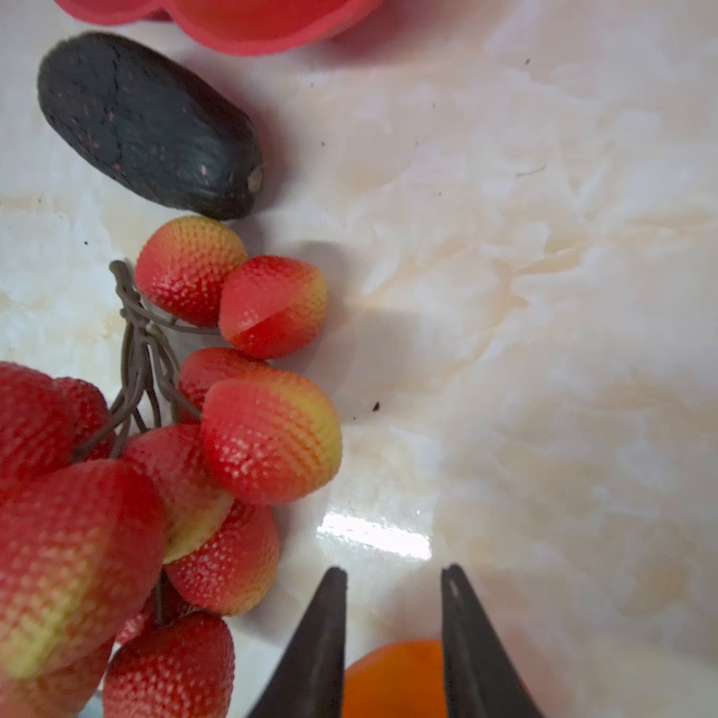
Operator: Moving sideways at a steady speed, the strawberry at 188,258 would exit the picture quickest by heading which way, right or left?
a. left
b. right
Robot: a.
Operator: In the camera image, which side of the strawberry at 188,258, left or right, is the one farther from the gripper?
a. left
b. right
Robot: a.
